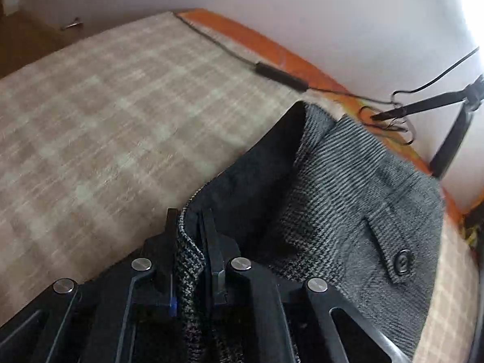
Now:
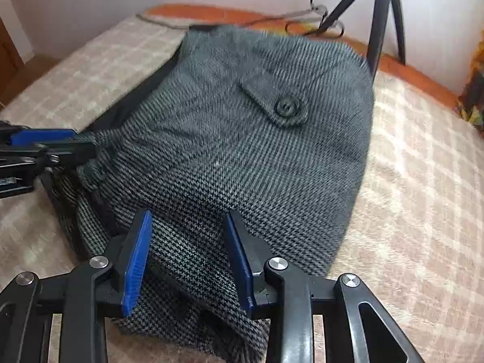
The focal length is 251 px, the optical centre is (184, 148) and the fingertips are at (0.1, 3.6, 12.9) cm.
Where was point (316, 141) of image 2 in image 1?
[410, 298]
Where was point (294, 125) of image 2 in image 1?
[403, 283]
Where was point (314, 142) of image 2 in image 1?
[408, 299]
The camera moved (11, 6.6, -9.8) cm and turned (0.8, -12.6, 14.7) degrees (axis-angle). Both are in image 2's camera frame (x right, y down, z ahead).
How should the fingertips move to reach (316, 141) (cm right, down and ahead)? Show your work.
In image 1: (410, 298)
Lens distortion: too large to triangulate
Estimated depth ≈ 15.3 cm
Right of the camera ≈ 8.9 cm
Down from the camera ≈ -0.5 cm
Offset = (right, down, depth) - fingertips = (8.9, -0.5, 15.3) - (0.1, 3.6, 12.9) = (8.8, -4.1, 2.4) cm
Between the fingers? no
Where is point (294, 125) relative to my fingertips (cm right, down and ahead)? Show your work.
In image 1: (403, 283)
Lens distortion: too large to triangulate
Estimated depth ≈ 16.1 cm
Right of the camera ≈ 7.6 cm
Down from the camera ≈ -1.6 cm
Offset = (right, down, depth) - fingertips = (7.6, -1.6, 16.1) - (0.1, 3.6, 12.9) = (7.5, -5.2, 3.2) cm
Between the fingers? no
